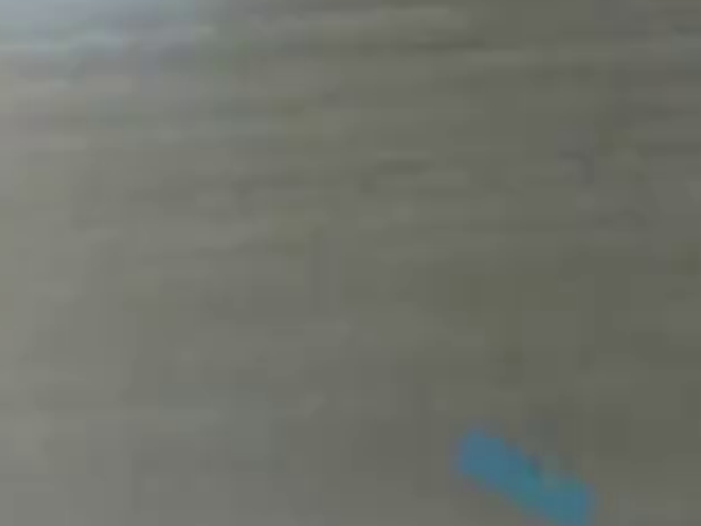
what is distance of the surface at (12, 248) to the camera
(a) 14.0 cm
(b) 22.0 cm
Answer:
b
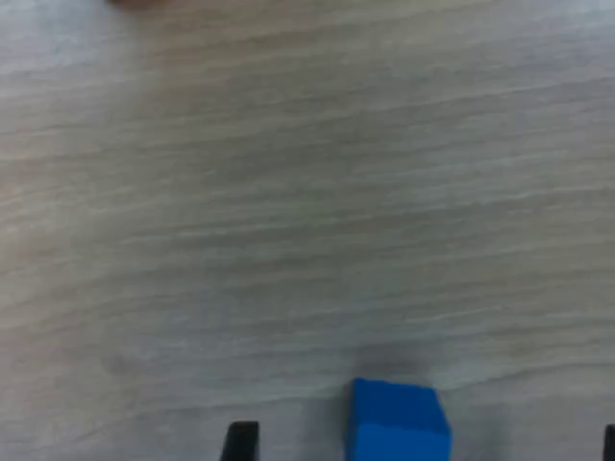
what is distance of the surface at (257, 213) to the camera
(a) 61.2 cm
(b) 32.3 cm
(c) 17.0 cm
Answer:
c
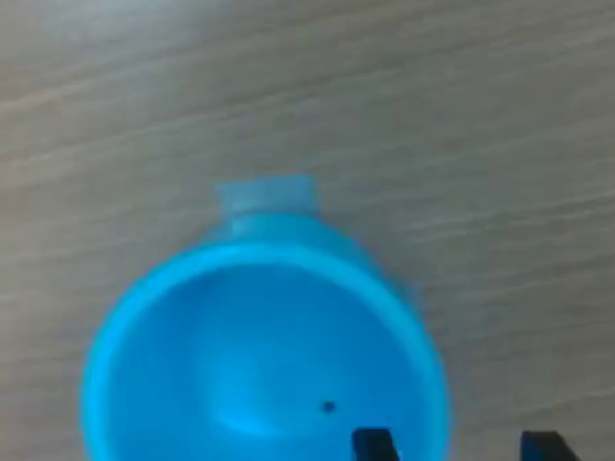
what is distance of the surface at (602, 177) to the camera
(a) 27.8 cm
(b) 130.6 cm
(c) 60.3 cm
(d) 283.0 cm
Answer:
a
